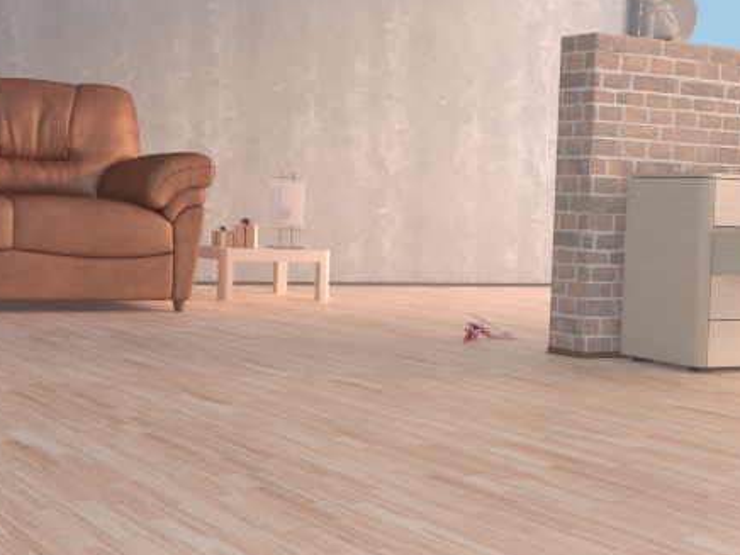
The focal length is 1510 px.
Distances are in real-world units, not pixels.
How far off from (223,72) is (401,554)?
627cm

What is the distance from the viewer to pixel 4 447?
2900mm

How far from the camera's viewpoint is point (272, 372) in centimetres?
423

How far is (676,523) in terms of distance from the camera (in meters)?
2.33

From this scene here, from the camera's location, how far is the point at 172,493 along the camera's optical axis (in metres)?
2.50

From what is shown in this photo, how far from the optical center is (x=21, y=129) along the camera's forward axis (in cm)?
662

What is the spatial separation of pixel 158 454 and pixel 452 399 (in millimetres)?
1070

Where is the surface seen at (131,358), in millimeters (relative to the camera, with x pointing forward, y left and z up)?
(4468, 688, -237)

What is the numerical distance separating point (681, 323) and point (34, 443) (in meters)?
2.29

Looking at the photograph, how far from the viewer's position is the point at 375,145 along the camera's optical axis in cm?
858

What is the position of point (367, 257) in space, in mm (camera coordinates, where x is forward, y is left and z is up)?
(8593, 10, 115)

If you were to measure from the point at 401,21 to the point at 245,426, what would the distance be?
5.68 m

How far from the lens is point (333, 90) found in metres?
8.43

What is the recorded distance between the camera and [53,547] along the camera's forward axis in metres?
2.10

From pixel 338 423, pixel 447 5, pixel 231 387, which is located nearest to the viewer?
pixel 338 423

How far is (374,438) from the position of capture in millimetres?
3105

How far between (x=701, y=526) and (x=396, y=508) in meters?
0.48

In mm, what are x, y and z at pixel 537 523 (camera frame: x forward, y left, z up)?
(2314, -259, -381)

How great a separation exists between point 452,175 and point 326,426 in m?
5.67

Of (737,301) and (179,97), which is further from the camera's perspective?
(179,97)

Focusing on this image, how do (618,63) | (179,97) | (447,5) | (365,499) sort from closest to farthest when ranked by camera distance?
(365,499) < (618,63) < (179,97) < (447,5)

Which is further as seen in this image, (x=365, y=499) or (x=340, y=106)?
(x=340, y=106)

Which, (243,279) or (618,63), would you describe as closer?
(618,63)
